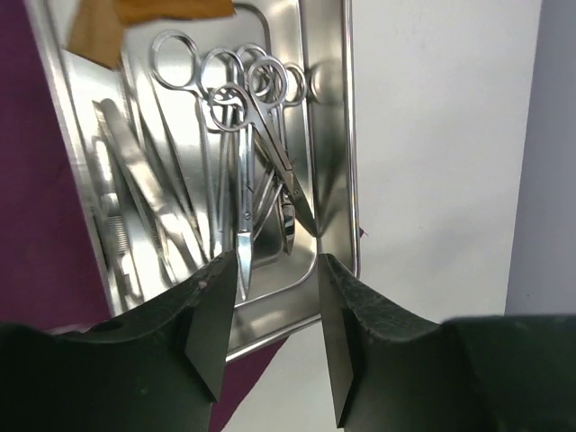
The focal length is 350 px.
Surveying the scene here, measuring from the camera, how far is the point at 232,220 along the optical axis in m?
0.240

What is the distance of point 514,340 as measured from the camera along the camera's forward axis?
0.108 ft

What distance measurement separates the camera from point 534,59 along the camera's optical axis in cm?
41.3

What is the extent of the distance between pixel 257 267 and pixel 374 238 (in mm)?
120

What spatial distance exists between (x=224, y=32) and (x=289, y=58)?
0.158ft

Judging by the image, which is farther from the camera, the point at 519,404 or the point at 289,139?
the point at 289,139

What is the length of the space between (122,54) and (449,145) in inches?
11.94

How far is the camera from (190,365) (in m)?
0.080

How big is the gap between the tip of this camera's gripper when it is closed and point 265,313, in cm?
11.4

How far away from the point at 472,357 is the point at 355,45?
0.930ft

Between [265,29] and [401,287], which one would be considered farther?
[401,287]

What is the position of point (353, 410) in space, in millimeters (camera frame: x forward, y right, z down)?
(75, 13, 41)

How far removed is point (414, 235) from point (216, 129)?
227 mm

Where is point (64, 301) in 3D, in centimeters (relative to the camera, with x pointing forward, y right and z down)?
(19.8, -12.9, 4.6)

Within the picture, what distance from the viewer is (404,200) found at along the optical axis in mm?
335

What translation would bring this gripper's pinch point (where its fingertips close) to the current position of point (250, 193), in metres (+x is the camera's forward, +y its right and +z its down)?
(0.094, -0.022, -0.035)

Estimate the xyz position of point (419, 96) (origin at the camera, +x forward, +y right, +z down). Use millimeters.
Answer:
(320, 118, -114)

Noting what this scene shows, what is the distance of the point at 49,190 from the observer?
0.185 metres

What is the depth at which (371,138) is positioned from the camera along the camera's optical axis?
0.298 metres

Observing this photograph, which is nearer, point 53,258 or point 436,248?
point 53,258

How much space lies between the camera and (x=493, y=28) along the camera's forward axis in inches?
14.20

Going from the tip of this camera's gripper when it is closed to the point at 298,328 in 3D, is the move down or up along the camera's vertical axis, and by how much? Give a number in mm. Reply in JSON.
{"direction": "down", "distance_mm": 56}

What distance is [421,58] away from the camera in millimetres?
313

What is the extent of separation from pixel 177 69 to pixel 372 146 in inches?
6.57

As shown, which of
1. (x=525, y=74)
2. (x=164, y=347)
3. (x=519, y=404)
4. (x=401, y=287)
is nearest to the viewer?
(x=519, y=404)

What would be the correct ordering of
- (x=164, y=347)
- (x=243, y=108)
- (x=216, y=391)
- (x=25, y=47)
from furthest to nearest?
(x=243, y=108)
(x=25, y=47)
(x=216, y=391)
(x=164, y=347)

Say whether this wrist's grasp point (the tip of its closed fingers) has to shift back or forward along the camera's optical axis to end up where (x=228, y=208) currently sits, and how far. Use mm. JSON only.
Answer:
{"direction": "forward", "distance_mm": 87}
